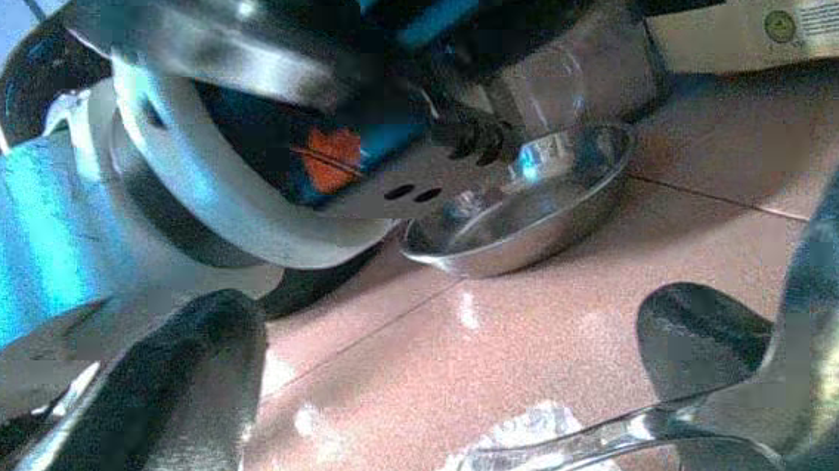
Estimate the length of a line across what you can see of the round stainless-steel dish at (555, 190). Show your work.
Real size ≈ 13.4 cm
Opposite edges: (440, 268), (634, 137)
Size in pixels = sqrt((634 - 440)^2 + (268 - 137)^2) = 234 px
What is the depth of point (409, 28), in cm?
7.2
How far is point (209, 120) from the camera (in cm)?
9.7
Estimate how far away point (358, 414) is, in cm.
28.6
